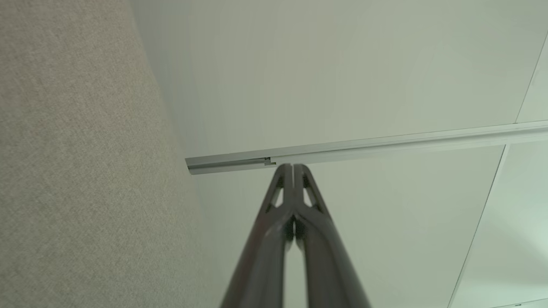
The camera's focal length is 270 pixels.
| the spot at (320, 50) distance to camera | 52.0 centimeters |
| the spot at (424, 37) distance to camera | 49.7 centimeters |
| the spot at (388, 114) distance to camera | 59.8 centimeters |
| the spot at (62, 196) distance to camera | 19.4 centimeters |
